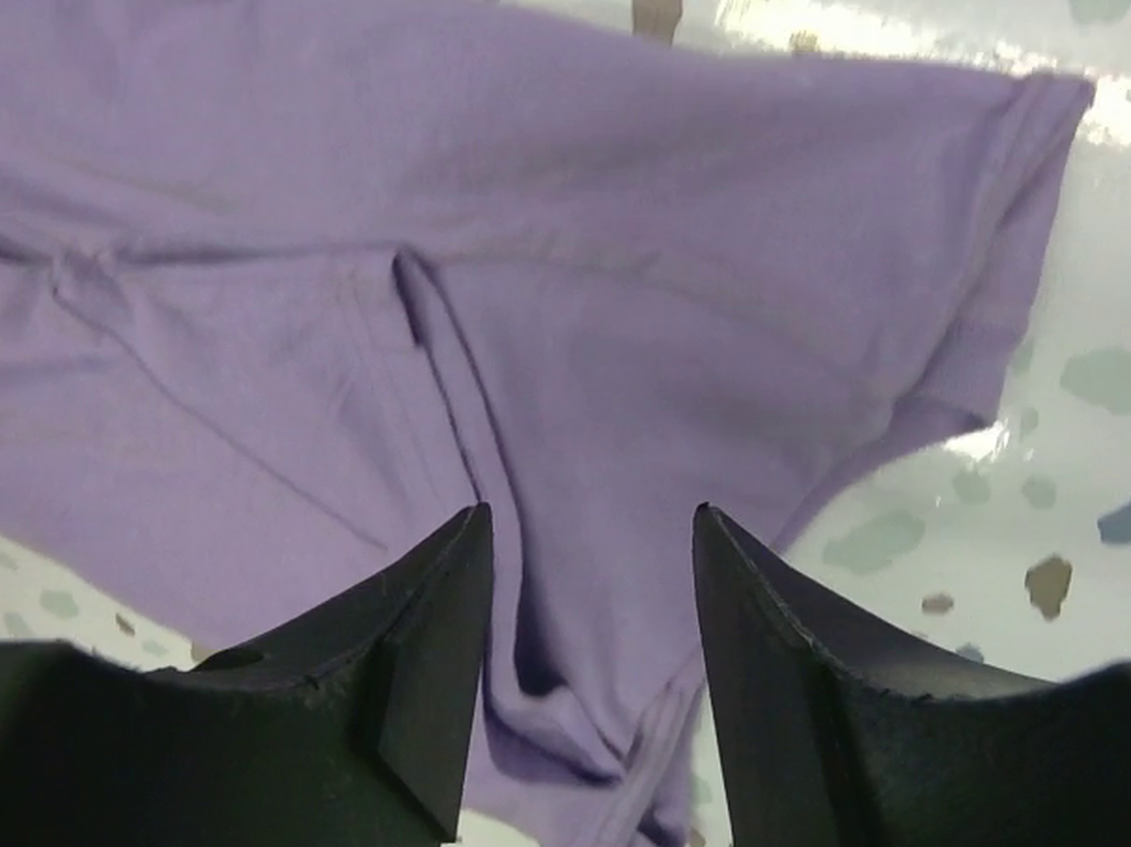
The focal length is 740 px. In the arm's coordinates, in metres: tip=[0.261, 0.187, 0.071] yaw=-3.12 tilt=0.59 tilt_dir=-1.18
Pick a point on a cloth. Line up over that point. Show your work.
Cloth: pixel (355, 262)
Spot straight below the gripper: (640, 437)
Gap right in the image ≈ -0.072 m
Gap up in the image ≈ 0.048 m
Image right, in the arm's axes = (cos(yaw), sin(yaw)) = (cos(-3.12), sin(-3.12)) = (-1.000, -0.022)
Image up, in the arm's axes = (-sin(yaw), cos(yaw)) = (0.022, -1.000)
Move = gap right × image right + gap up × image up = -0.072 × (-1.000, -0.022) + 0.048 × (0.022, -1.000) = (0.073, -0.046) m
New position = tip + move = (0.261, 0.187) + (0.073, -0.046) = (0.334, 0.141) m
Distance to move = √(0.073² + (-0.046)²) = 0.086 m
Lined up to begin with (within 0.02 m)? 0.086 ≥ 0.02, so no
